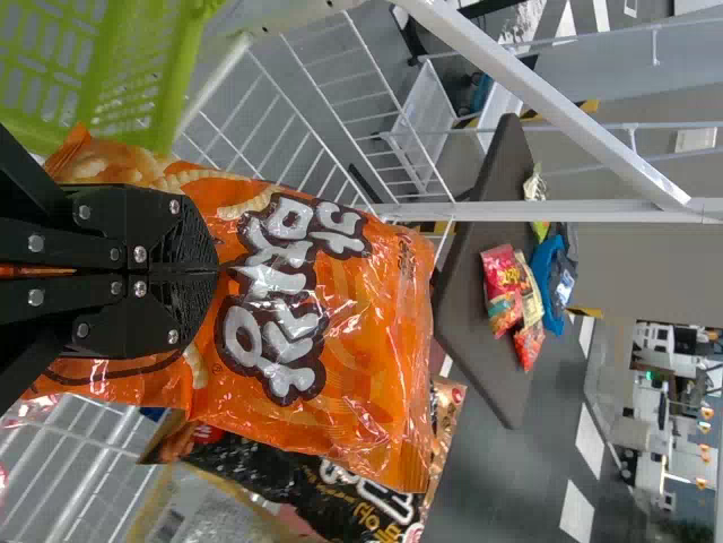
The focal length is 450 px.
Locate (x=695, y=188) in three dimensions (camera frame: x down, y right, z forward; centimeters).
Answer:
(-28.4, 115.5, 154.9)

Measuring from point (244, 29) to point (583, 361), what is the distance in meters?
5.686

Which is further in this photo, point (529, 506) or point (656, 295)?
point (529, 506)

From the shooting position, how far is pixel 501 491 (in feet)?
11.608

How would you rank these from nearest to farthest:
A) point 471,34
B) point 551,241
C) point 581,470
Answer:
point 471,34 < point 551,241 < point 581,470

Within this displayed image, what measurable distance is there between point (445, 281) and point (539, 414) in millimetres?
3619

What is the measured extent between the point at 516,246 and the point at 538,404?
321.4cm

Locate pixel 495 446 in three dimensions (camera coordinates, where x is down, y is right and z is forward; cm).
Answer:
(137.2, 99.4, 342.2)

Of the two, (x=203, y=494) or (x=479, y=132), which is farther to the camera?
(x=479, y=132)

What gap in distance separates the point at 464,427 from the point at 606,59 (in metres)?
2.322

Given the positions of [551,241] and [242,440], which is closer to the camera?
[242,440]

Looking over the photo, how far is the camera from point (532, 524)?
4150 mm

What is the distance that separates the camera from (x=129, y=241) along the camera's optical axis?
0.127 m

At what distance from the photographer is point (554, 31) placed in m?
3.876

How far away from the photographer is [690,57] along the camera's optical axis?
185.9cm

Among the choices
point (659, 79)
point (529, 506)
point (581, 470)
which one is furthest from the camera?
point (581, 470)

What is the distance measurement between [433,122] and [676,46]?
3.587 feet

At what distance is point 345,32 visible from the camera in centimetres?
187.1

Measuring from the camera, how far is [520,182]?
141.0cm

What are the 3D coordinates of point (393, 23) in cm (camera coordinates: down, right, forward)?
(-116.5, 12.8, 209.4)

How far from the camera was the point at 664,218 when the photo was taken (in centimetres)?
37.2

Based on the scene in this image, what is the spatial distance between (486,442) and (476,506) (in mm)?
449

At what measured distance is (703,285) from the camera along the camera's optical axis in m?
1.785
